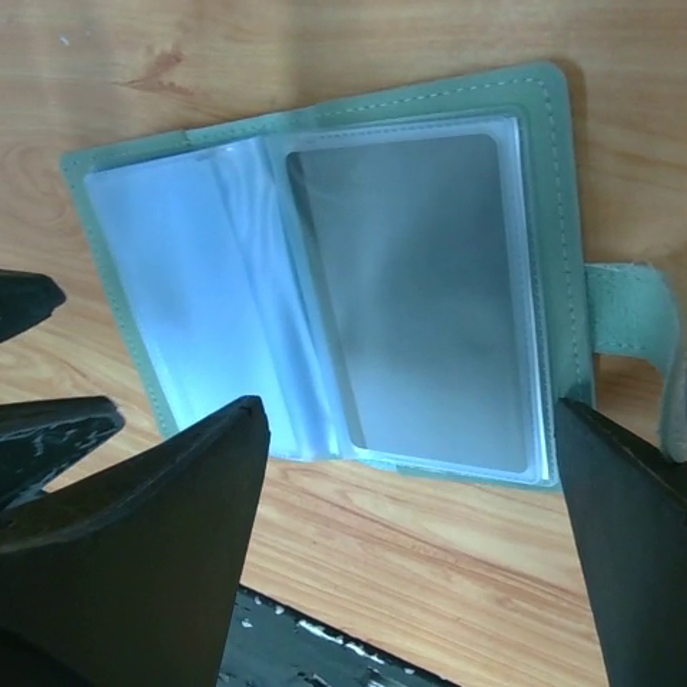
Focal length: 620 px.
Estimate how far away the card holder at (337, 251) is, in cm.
16.5
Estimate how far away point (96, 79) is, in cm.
17.5
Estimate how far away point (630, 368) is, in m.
0.140
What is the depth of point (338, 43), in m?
0.139
